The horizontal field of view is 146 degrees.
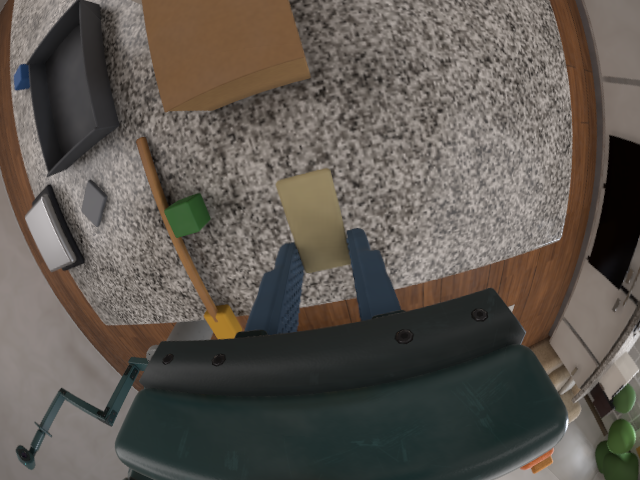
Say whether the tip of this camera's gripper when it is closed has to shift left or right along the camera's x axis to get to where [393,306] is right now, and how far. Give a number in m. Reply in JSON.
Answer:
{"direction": "right", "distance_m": 0.023}

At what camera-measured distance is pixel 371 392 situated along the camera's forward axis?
4.4 centimetres

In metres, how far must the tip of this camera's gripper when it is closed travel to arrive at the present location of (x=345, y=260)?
0.01

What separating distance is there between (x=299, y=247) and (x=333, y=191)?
0.127 ft

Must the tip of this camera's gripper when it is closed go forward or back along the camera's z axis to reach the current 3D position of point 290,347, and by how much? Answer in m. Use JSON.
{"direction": "back", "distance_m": 0.091}

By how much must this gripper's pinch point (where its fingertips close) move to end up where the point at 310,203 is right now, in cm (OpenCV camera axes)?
(-0.8, -2.5, -2.0)

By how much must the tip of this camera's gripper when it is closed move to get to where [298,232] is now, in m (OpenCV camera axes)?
(-0.015, -0.010, -0.012)

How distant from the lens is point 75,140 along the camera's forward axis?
9.46 inches

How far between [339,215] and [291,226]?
2.7cm

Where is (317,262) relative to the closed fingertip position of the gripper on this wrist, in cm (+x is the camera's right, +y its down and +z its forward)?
(-0.4, 0.8, -0.3)

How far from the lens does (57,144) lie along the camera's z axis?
0.23m

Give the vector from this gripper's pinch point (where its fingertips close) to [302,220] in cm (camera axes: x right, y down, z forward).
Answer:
(-1.2, -1.7, -1.5)

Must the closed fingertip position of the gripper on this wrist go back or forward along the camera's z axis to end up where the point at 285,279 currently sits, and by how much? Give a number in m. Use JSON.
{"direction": "back", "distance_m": 0.037}

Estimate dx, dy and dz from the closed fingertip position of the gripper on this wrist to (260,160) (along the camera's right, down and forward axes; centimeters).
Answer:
(-7.2, -9.9, 12.4)

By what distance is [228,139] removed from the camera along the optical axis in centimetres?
26.4

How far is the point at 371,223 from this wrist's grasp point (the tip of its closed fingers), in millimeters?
173

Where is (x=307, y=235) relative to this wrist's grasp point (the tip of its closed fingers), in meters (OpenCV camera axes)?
(-0.010, -0.009, -0.011)

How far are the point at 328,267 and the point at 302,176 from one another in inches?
2.26

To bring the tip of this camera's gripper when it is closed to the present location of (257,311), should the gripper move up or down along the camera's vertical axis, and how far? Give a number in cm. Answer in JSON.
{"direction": "down", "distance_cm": 2.3}

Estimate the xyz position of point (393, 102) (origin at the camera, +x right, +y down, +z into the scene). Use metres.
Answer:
(0.082, -0.154, 0.243)
